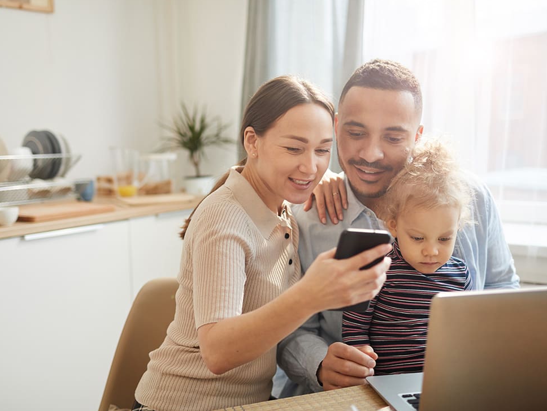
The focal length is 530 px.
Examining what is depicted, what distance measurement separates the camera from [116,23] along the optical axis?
288cm

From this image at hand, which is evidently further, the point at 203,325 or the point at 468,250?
the point at 468,250

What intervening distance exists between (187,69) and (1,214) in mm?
1558

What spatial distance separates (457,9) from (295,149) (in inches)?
49.7

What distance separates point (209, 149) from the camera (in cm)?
305

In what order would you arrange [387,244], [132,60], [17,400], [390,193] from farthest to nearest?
[132,60], [17,400], [390,193], [387,244]

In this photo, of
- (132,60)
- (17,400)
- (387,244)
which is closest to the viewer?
(387,244)

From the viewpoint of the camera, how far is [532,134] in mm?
1970

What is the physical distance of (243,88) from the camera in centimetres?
268

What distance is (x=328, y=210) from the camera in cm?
142

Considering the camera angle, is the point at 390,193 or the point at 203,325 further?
the point at 390,193

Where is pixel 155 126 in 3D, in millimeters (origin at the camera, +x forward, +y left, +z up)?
(3132, 698, 467)

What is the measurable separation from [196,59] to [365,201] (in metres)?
1.98

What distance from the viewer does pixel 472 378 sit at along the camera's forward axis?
750 millimetres

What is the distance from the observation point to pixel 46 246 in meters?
2.01

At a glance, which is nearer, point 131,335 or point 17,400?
point 131,335

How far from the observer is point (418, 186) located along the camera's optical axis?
1.16 meters

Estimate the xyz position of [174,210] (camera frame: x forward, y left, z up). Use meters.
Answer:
(2.50, 0.47, -0.03)

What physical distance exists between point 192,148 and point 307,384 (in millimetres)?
1770

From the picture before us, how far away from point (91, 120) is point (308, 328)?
6.35ft

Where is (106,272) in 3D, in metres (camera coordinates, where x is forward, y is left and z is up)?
(2.24, 0.71, -0.28)

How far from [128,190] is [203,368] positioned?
1.64 meters

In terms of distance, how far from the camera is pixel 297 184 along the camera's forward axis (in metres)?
1.15
